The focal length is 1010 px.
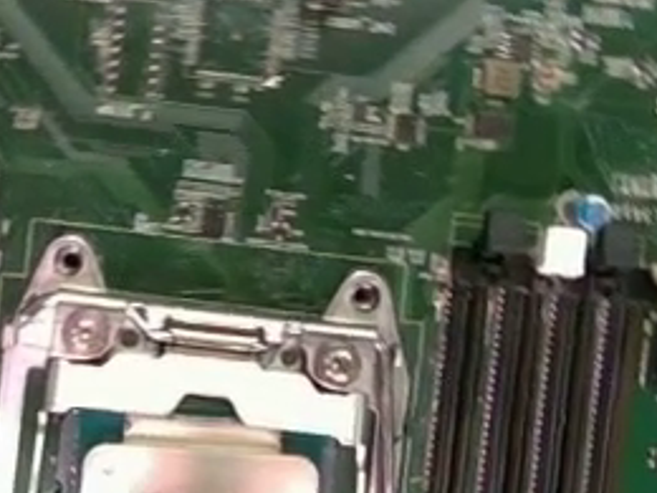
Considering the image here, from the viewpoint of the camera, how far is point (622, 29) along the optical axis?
204mm

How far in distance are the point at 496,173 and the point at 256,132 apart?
0.047 meters

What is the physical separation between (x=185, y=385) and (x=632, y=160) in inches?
3.78

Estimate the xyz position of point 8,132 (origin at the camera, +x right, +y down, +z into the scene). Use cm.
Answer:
(-6.0, -2.1, 18.1)

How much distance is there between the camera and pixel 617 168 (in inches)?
8.04

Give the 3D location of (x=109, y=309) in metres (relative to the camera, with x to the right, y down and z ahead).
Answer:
(-0.040, 0.012, 0.181)

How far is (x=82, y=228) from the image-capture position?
18.4 centimetres

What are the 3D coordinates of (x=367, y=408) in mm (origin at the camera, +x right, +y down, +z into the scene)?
(7, 30, 192)

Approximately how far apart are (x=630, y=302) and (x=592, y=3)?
5.7 centimetres

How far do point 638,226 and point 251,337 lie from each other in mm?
78

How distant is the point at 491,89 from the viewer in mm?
197

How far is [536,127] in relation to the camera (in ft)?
0.659

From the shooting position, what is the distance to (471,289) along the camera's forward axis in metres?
0.196

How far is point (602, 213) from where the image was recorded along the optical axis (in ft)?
0.642

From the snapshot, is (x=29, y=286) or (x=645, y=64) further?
(x=645, y=64)

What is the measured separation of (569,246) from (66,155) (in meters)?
0.091

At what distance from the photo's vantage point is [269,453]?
0.185m

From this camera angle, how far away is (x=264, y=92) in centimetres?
19.0

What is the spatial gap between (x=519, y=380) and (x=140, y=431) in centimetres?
7.1

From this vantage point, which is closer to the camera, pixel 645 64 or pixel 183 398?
pixel 183 398
